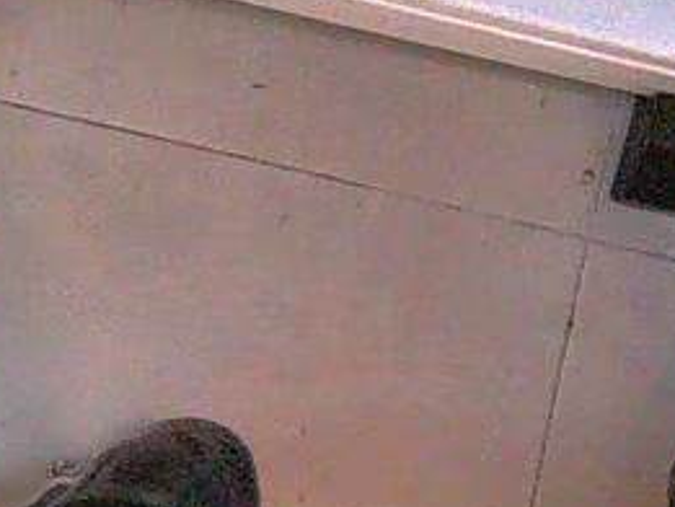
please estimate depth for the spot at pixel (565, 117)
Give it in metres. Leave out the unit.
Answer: 0.654
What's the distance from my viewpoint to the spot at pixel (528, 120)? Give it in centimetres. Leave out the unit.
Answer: 65.2
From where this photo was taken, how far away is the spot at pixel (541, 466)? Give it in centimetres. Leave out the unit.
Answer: 64.5
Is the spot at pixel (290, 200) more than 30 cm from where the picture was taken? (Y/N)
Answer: Y
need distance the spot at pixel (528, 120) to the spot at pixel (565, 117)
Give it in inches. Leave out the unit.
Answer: 0.9
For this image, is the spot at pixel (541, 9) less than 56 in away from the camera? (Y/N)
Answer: Y
